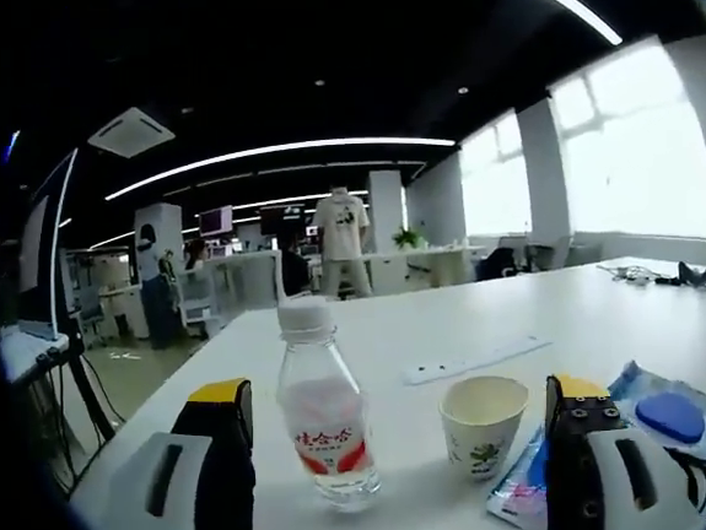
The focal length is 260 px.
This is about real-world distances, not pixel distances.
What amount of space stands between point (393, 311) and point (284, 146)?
370.7cm

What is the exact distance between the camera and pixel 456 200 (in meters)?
4.51

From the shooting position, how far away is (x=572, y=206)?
195.0 cm

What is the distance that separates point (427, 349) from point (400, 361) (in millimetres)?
66

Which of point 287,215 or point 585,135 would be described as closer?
point 585,135

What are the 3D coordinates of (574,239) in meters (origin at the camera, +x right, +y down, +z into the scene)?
(2.257, -0.286, 1.965)

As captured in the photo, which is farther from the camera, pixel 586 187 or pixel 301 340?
pixel 586 187

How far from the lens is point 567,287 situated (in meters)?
0.66

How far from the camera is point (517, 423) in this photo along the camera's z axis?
0.14 metres

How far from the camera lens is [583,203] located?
1.81 m

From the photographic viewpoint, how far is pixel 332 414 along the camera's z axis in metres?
0.13

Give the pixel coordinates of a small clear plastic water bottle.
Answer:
(325, 411)

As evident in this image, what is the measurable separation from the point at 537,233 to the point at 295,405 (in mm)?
3305

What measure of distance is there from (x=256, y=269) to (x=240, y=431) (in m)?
1.37

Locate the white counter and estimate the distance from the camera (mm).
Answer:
(488, 319), 538 mm

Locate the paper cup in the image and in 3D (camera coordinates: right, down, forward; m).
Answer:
[483, 425], at (0.084, 0.109, 0.135)

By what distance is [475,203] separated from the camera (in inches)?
152.87

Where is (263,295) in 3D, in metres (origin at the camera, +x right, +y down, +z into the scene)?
(-0.504, 0.163, 1.391)

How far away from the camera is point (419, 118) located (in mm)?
3548

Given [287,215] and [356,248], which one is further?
[287,215]
